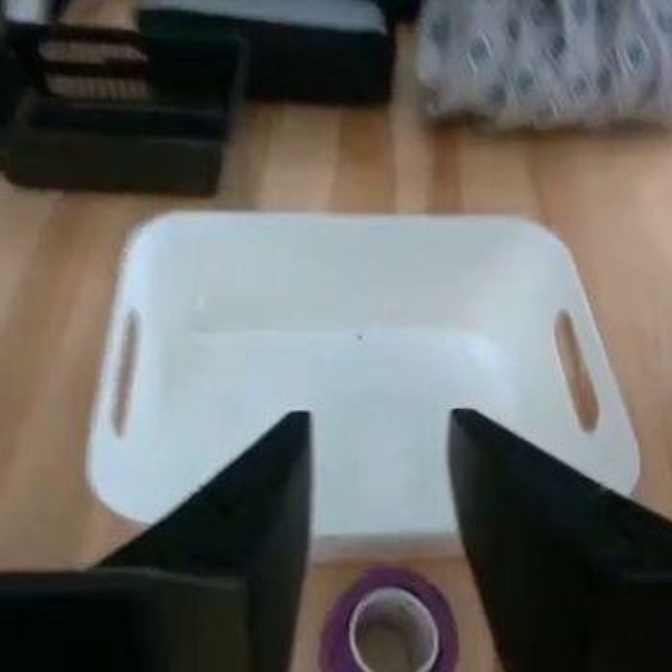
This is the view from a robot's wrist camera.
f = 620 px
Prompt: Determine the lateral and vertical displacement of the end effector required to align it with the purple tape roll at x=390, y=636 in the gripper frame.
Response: Right 0.011 m / down 0.137 m.

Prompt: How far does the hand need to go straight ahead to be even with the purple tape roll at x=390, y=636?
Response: 0.089 m.

